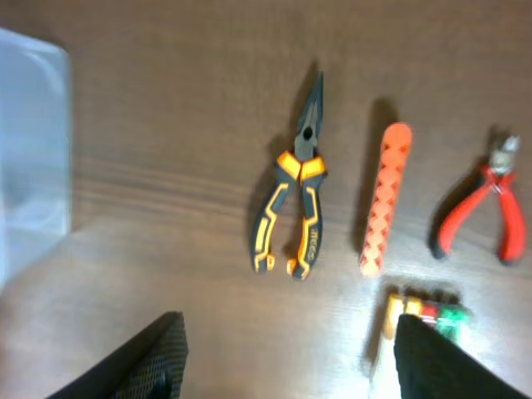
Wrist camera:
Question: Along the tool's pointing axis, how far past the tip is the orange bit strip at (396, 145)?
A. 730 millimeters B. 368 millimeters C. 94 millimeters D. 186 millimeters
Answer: D

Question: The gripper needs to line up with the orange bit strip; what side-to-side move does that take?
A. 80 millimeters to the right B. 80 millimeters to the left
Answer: A

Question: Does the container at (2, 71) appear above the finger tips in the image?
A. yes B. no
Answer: A

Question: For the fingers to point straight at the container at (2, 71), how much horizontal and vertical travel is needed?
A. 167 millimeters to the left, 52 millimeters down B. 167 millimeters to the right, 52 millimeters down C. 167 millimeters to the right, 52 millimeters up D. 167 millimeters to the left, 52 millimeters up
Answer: D

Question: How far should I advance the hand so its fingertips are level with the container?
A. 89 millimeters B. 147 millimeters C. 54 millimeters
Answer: B

